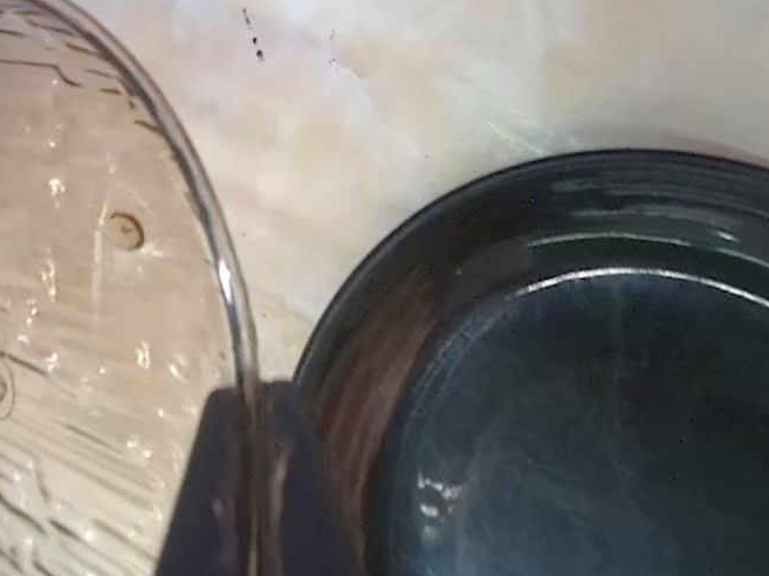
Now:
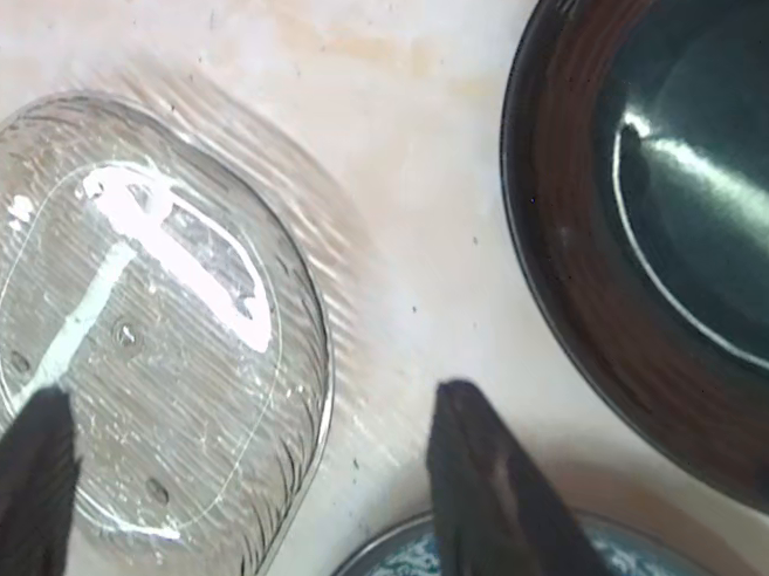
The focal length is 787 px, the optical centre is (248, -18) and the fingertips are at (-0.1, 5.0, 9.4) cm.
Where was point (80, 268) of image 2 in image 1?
out of view
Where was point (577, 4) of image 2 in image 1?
[330, 384]
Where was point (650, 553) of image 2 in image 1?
out of view
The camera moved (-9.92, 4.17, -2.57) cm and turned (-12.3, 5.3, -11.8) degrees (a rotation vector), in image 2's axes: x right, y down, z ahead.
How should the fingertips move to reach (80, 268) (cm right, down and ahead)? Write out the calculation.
Match in image 1: out of view, so can't triangulate
Depth by eye: about 27.4 cm
Right of the camera: about -5.9 cm
Down from the camera: about 9.3 cm
Offset = (right, down, depth) - fingertips = (-5.9, 9.3, 27.4) - (-0.1, 5.0, 9.4) = (-5.8, 4.3, 18.0) cm
Would the fingertips close on that exact spot? no
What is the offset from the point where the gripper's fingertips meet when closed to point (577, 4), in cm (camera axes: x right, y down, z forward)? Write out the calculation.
Match in image 1: (330, 384)
Lens distortion: small
Corrected for the turn = (330, 384) rotated by (12.3, -5.3, 11.8) degrees = (193, 190)
Shift in x = 193 - 577 = -384 px
Pixels from centre = 193 - 248 = -55 px
Depth = (focal length * move right - pixels from centre * move ahead) / shift = (787 * (-9.92) - (-55) * (-2.57)) / (-384) = (-7807.04 - 141.35) / (-384) = -7948.39 / (-384) = 20.7 cm
Right of the camera = (x - centre x) * depth / focal length = (577 - 248) * 20.7 / 787 = 8.7 cm
Down from the camera = (y - centre y) * depth / focal length = (4 - (-18)) * 20.7 / 787 = 0.6 cm
Offset = (right, down, depth) - fingertips = (8.7, 0.6, 20.7) - (-0.1, 5.0, 9.4) = (8.8, -4.4, 11.3) cm
Would the fingertips close on that exact spot? no
